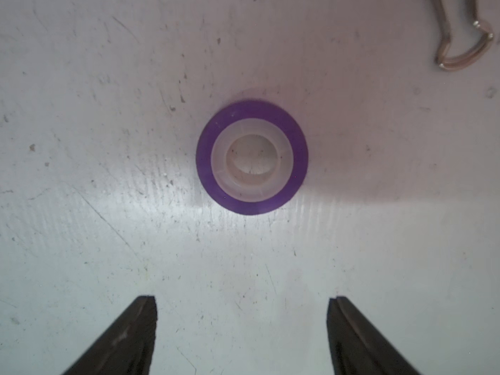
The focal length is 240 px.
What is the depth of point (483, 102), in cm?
11.4
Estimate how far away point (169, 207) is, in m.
0.134
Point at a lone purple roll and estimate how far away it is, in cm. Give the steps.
Position in the image: (295, 129)
Endpoints: (214, 200), (289, 114)
Span in pixels = sqrt((289 - 214)**2 + (200 - 114)**2) = 114 px
True span ~ 5.4 cm
Distance from the camera = focal length * true span / span in pixels = 240 * 5.4 / 114 = 11.4 cm
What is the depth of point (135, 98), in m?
0.113
